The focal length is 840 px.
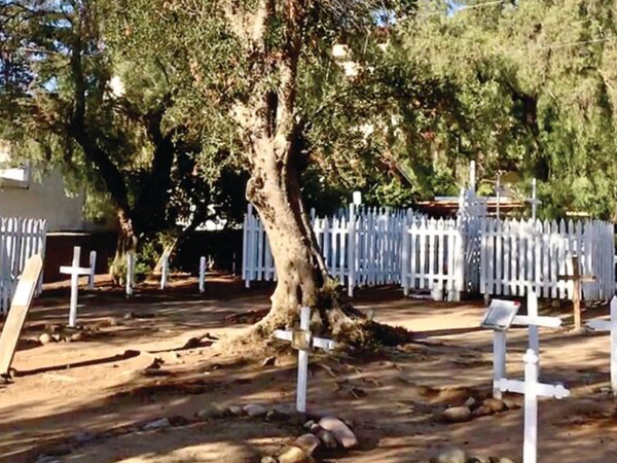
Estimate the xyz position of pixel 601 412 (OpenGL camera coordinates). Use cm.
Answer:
(260, -160, -774)

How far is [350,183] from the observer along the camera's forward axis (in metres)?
18.7

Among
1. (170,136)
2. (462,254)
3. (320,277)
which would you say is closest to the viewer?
(320,277)

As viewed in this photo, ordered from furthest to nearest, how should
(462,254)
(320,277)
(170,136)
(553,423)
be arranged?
(170,136), (462,254), (320,277), (553,423)

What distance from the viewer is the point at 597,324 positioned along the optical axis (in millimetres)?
8414

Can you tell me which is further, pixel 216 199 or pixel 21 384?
pixel 216 199

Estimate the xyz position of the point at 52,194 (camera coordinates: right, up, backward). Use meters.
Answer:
(-8.36, 1.19, -27.04)

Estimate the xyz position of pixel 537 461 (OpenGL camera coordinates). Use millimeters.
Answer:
(1631, -1641, -6208)

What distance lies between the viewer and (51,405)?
815 cm

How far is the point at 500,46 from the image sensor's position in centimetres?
2609

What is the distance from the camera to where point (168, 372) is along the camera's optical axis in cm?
950

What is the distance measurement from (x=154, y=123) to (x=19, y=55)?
12.4 ft

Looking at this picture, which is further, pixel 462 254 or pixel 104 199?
pixel 104 199

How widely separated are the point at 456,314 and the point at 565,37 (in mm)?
13926

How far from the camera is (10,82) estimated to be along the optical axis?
19669 mm

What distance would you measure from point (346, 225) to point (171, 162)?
240 inches

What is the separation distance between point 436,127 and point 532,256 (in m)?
4.21

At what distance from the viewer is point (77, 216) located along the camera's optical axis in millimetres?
28145

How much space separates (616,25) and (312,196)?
13.9 metres

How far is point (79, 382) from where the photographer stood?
9.09 m

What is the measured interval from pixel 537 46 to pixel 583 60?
1450 millimetres

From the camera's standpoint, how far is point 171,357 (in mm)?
10492
